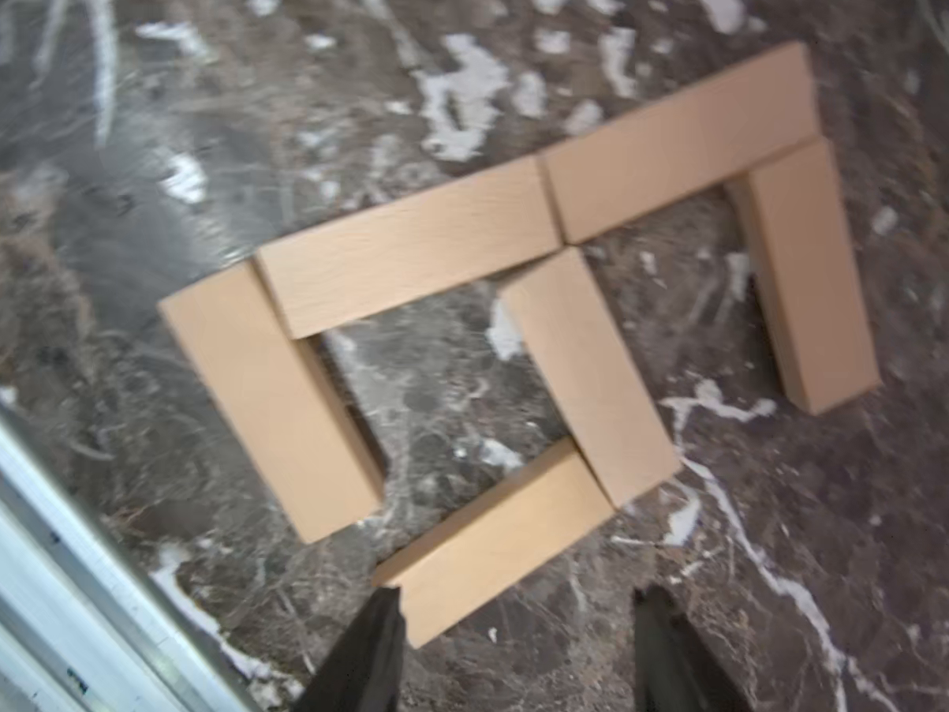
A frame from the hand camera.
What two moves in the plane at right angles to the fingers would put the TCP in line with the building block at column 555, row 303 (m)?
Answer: 0.012 meters right and 0.013 meters up
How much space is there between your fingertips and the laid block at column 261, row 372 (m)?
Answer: 0.116 meters
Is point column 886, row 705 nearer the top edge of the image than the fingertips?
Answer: no
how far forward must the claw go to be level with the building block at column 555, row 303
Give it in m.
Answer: 0.096 meters
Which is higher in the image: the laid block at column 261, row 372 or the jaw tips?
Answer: the laid block at column 261, row 372
